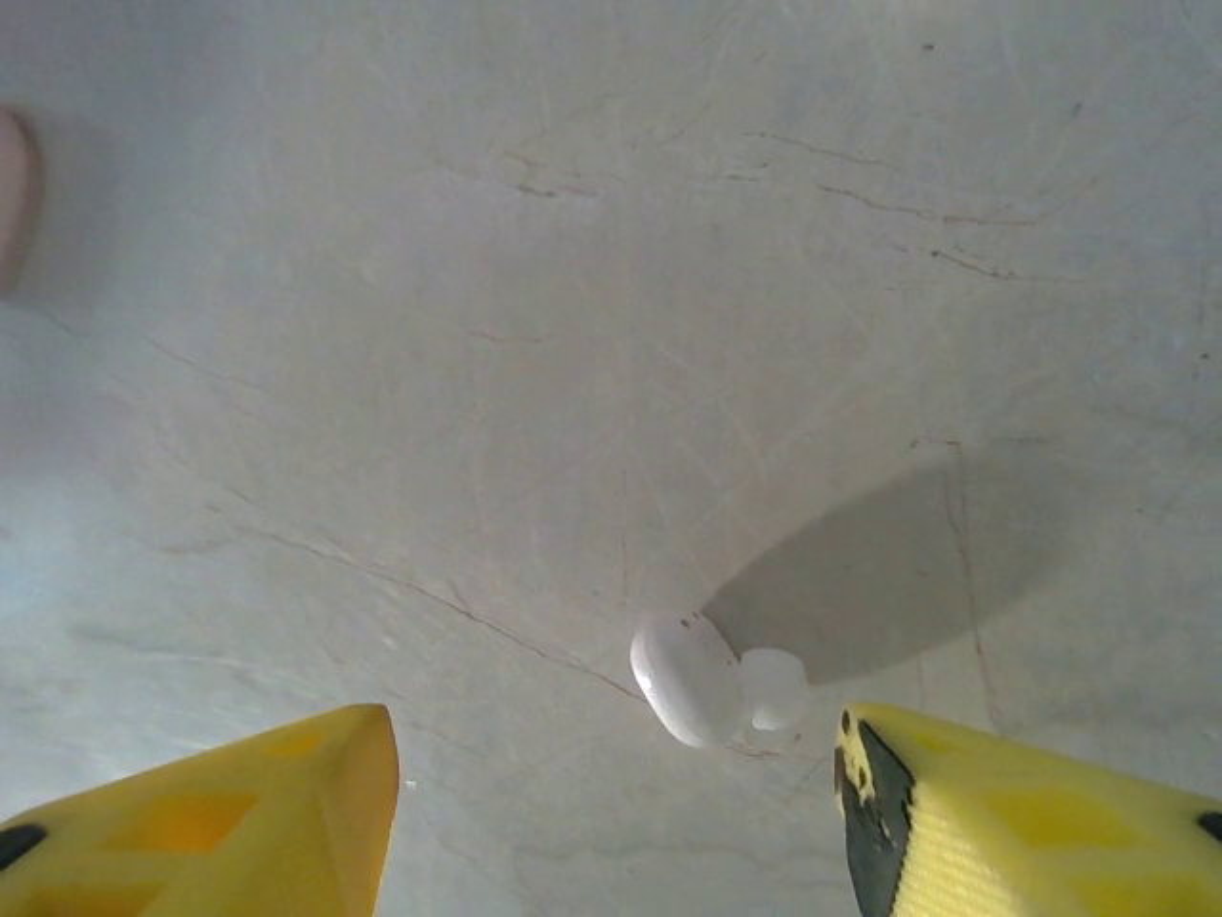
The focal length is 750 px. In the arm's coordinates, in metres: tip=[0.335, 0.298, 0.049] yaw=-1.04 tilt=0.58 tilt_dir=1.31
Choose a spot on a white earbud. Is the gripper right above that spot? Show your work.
White earbud: at (692, 682)
Going straight down, the gripper lands at: (695, 666)
Error right in the picture ~ 0.000 m
Error up in the picture ~ -0.002 m
Picture right, in the arm's axes = (cos(yaw), sin(yaw)) = (cos(-1.04), sin(-1.04)) = (0.506, -0.862)
Picture up, in the arm's axes = (-sin(yaw), cos(yaw)) = (0.862, 0.506)
Move = error right * picture right + error up * picture up = 0.000 * (0.506, -0.862) + (-0.002) * (0.862, 0.506) = (-0.002, -0.001) m
Target = tip + move = (0.335, 0.298) + (-0.002, -0.001) = (0.333, 0.297) m
Distance to move = sqrt((-0.002)**2 + (-0.001)**2) = 0.002 m
Lined up (within 0.02 m)? 0.002 < 0.02, so yes
